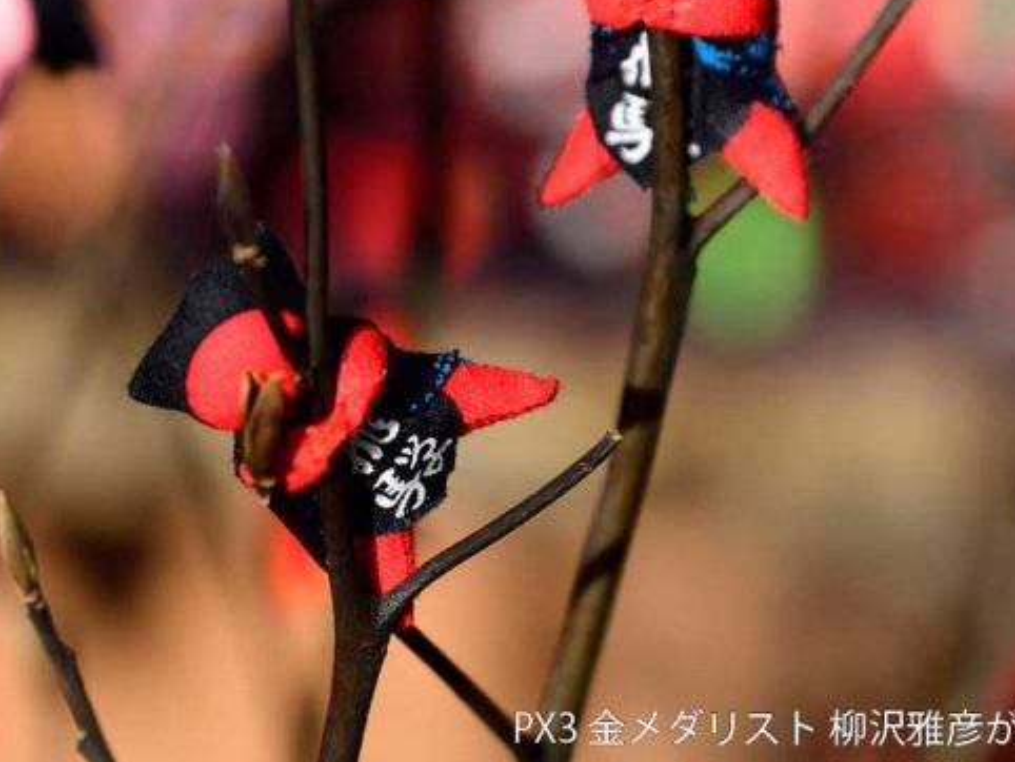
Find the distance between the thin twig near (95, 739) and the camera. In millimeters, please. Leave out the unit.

271

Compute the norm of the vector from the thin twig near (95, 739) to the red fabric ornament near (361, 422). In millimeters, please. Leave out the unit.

48

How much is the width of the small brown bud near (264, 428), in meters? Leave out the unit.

0.005

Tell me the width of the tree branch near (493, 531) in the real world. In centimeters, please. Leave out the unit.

0.2

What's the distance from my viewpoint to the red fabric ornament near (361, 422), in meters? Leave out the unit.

0.259

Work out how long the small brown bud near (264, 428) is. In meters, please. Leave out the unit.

0.012

